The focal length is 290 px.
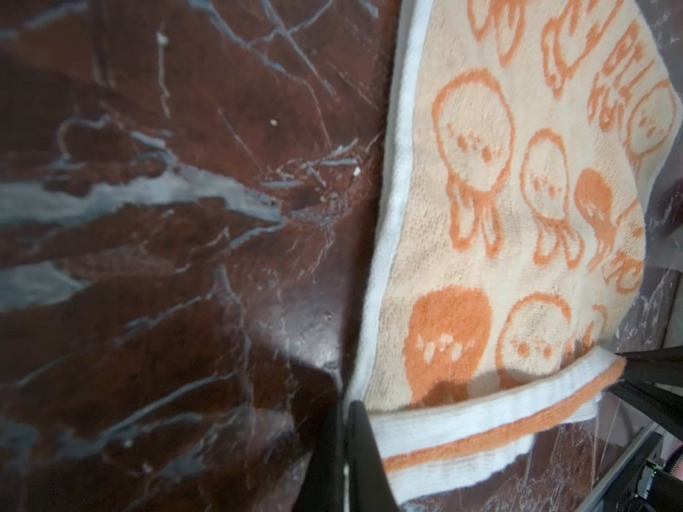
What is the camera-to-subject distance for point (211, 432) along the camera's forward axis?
0.254 ft

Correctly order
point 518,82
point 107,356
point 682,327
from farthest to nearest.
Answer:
1. point 682,327
2. point 518,82
3. point 107,356

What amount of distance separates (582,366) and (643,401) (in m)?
0.072

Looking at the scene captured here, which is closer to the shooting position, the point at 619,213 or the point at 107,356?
the point at 107,356

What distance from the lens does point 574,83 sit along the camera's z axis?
0.486ft

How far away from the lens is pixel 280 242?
81mm

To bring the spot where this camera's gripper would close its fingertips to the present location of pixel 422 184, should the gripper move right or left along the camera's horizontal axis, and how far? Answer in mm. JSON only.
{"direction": "right", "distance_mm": 27}

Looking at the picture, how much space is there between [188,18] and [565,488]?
1.167ft

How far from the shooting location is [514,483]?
179mm

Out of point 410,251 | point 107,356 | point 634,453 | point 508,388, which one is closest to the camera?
point 107,356

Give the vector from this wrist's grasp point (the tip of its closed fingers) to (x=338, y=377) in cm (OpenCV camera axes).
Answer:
(-0.2, -1.2, 0.3)

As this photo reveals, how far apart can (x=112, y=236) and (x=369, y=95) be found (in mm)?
78

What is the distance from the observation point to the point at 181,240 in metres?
0.069

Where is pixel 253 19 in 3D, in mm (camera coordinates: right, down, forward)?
(-22, -55, 71)

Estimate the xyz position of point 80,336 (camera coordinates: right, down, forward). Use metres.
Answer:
(-0.055, 0.016, 0.061)

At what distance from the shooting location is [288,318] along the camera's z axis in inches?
3.36

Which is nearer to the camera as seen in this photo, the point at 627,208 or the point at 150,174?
the point at 150,174

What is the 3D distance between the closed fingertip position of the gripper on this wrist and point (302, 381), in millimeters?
20

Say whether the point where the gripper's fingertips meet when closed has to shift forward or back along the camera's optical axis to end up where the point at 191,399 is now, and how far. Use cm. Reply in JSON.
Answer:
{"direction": "back", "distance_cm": 2.0}

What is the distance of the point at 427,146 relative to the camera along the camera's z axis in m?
0.101

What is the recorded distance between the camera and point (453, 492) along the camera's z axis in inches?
5.63

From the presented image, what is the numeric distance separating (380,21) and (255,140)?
0.056 metres

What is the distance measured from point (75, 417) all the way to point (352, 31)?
4.50 inches

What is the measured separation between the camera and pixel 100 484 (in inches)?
2.60

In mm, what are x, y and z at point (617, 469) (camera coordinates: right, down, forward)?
(299, 216, 305)

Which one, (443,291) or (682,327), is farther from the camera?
(682,327)

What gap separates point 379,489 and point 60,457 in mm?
68
